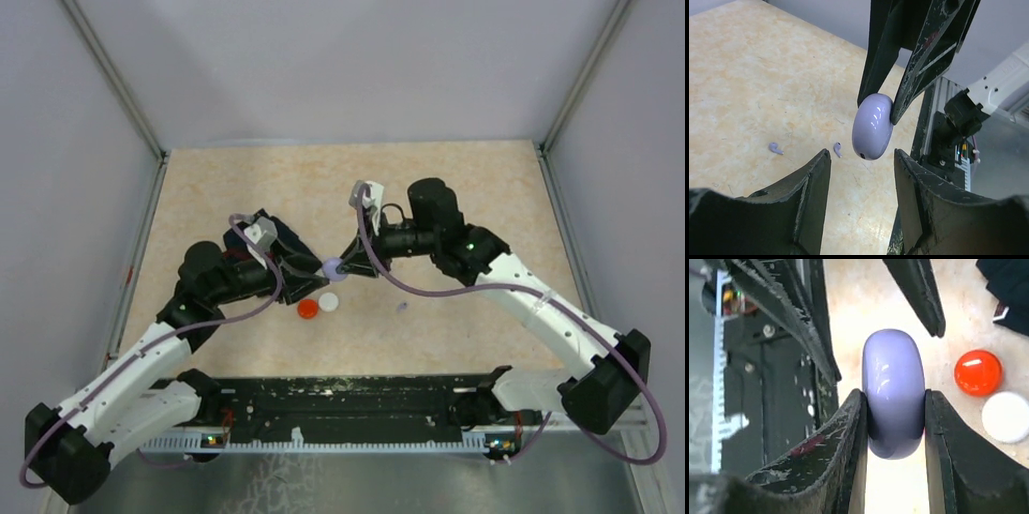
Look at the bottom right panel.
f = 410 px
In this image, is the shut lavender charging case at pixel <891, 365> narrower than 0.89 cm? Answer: no
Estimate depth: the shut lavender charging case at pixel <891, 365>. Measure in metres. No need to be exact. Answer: 0.14 m
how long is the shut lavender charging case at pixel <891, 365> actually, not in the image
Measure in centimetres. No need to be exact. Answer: 5 cm
